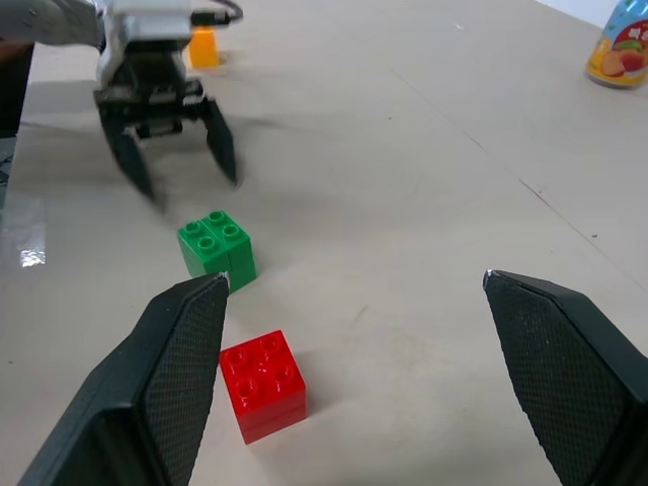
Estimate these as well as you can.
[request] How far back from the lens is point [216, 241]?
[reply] It's roughly 21.1 cm from the lens.
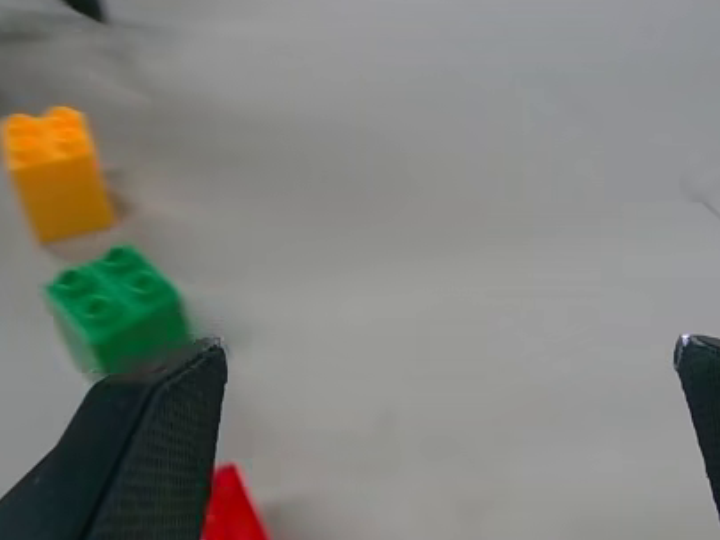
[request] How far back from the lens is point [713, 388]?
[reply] It's roughly 8.9 cm from the lens.
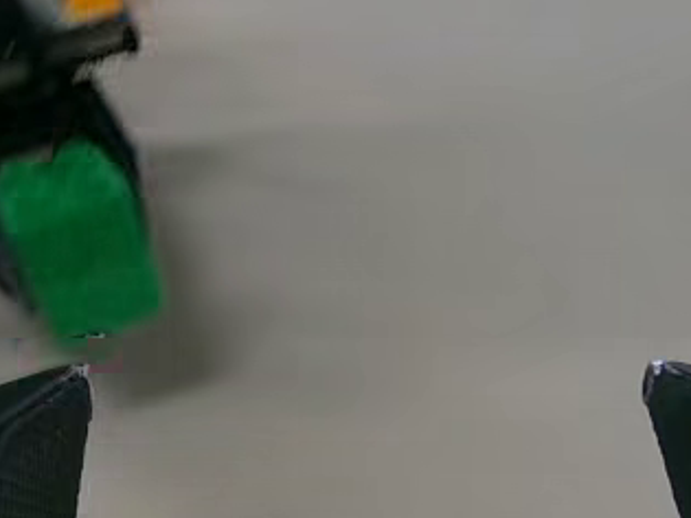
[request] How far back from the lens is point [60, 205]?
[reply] It's roughly 23.5 cm from the lens.
